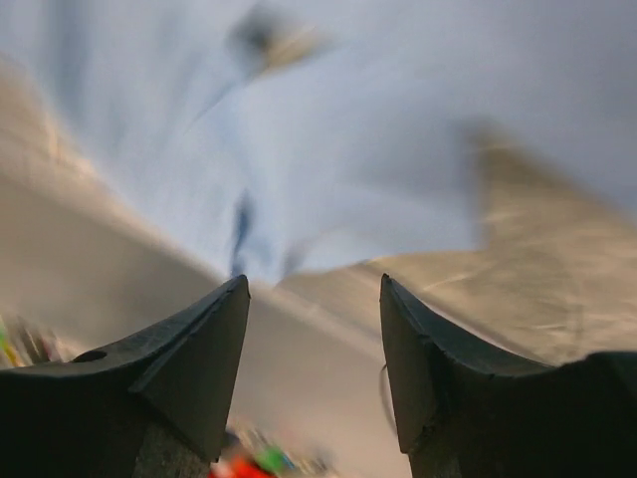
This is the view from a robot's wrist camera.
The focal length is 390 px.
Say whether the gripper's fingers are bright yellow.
No, the gripper's fingers are black.
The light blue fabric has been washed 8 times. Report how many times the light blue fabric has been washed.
8 times
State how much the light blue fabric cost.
I can't tell from the photo how much the light blue fabric cost.
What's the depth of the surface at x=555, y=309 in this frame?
about 23.6 cm
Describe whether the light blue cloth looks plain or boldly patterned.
The light blue cloth looks plain, with no bold pattern visible.
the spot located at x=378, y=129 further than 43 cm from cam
no
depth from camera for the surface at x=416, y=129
about 17.9 cm
